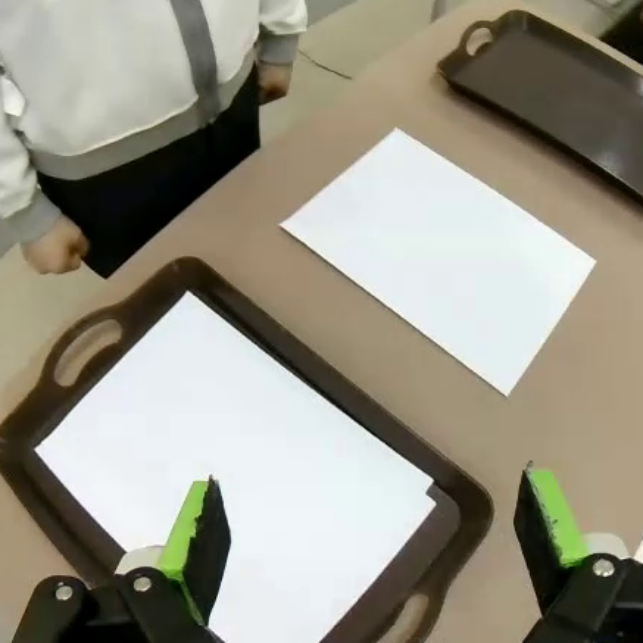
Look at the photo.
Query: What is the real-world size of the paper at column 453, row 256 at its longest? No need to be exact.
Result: 29 cm
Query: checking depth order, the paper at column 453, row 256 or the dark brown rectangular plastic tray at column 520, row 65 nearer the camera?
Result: the paper
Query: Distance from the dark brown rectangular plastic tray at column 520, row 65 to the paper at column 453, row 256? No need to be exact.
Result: 39 cm
